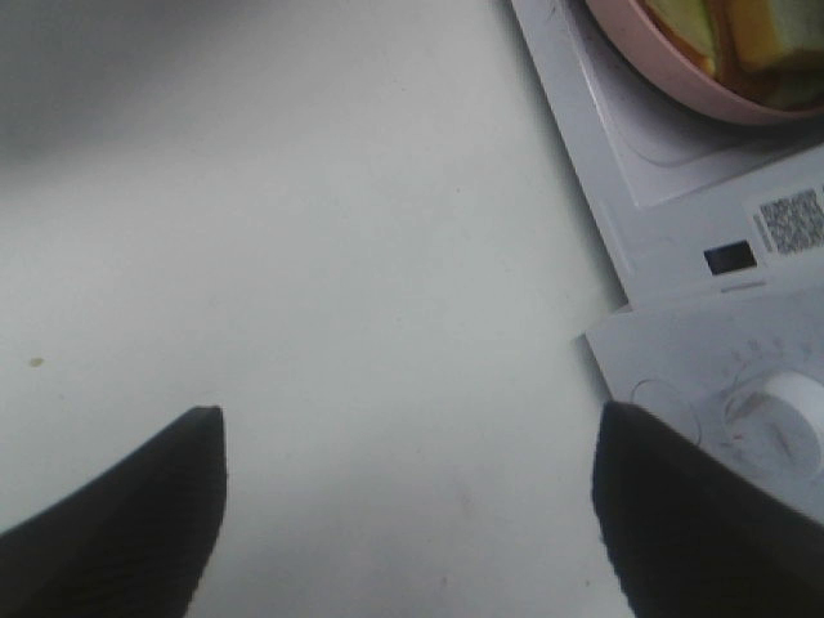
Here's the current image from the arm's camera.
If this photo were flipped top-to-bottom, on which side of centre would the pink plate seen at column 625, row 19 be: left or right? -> right
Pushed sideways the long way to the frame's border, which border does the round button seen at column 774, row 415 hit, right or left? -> left
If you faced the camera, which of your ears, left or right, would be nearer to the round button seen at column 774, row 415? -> left
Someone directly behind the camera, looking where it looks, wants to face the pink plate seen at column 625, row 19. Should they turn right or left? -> right
